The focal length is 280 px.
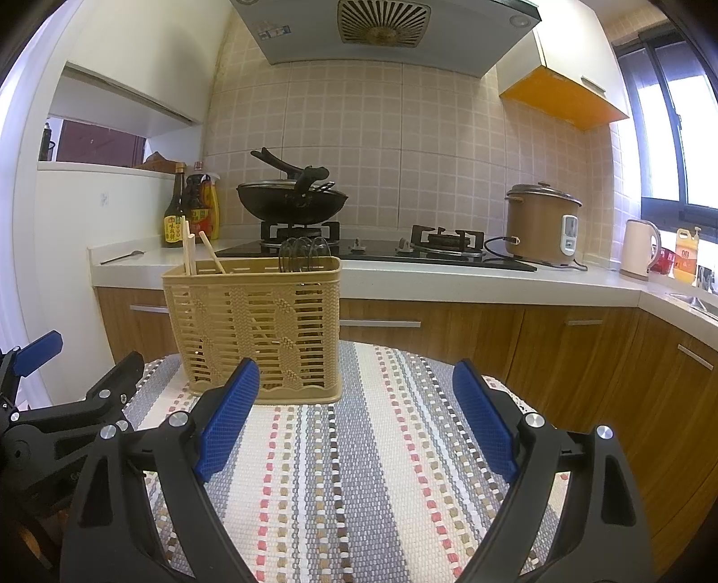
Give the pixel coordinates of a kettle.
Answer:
(639, 249)

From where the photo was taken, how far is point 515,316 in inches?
19.12

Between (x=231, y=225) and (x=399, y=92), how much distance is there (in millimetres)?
847

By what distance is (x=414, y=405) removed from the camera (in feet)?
0.905

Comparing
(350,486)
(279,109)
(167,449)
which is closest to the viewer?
(167,449)

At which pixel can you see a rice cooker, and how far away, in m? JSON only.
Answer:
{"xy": [541, 224], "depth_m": 0.684}

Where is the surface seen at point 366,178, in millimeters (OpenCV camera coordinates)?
(28, -414, 959)

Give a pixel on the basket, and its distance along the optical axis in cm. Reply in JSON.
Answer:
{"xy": [255, 327], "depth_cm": 24.5}

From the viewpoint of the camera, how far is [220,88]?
0.829 m

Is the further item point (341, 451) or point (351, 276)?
point (351, 276)

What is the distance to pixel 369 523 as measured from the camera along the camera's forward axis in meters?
0.144

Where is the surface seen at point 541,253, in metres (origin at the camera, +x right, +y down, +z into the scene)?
(0.554, -0.115, 0.701)

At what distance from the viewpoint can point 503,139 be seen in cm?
90.5

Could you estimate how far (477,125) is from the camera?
893mm

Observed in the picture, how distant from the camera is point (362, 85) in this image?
2.804ft

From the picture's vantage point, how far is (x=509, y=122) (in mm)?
881

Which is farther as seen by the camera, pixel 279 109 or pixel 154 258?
pixel 279 109

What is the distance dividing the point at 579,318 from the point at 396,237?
2.285 ft

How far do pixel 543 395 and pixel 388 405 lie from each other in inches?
21.22

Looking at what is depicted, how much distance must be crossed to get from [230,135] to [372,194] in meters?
0.632
